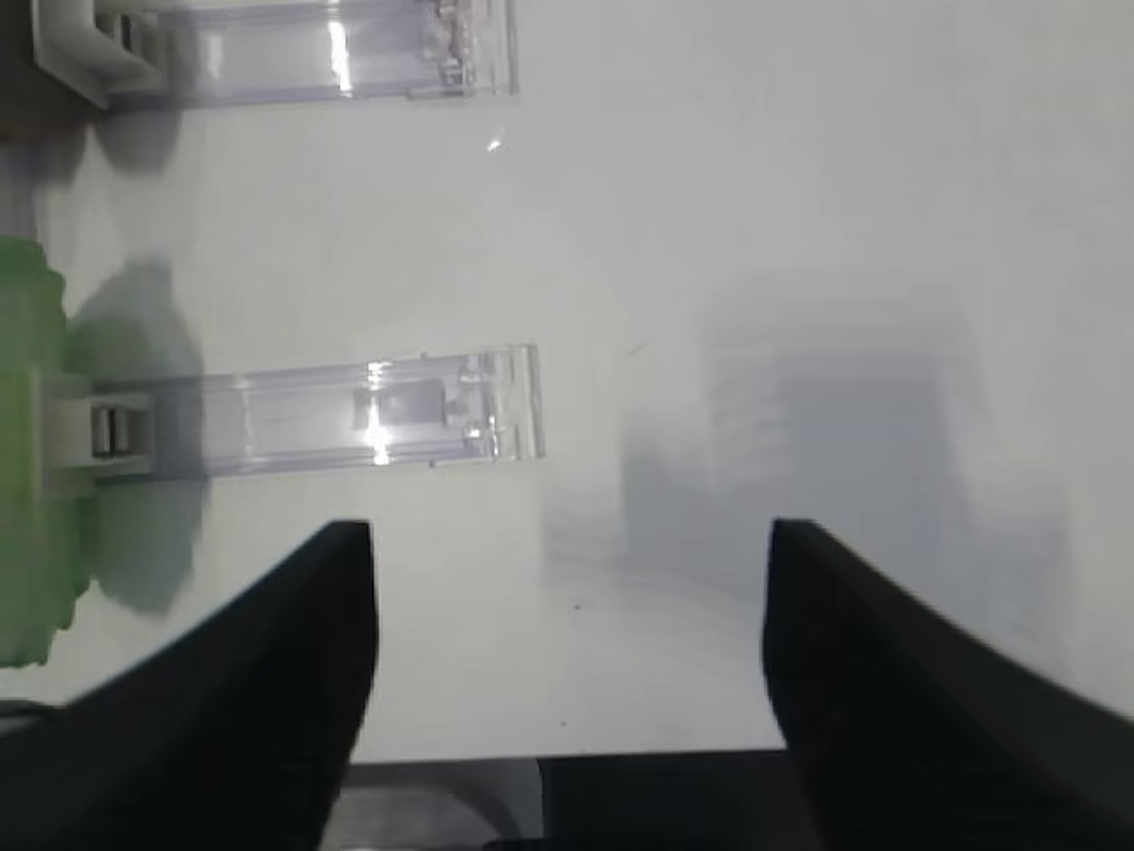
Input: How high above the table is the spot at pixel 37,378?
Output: 0.052 m
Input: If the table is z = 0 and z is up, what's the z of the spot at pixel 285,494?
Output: 0.000 m
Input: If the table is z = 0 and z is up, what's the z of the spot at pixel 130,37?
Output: 0.023 m
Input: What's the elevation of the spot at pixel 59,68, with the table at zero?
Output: 0.036 m
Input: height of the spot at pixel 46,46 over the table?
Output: 0.043 m
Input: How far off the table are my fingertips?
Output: 0.167 m
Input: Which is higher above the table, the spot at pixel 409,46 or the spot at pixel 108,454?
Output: the spot at pixel 108,454
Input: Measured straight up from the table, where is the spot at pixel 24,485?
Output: 0.053 m
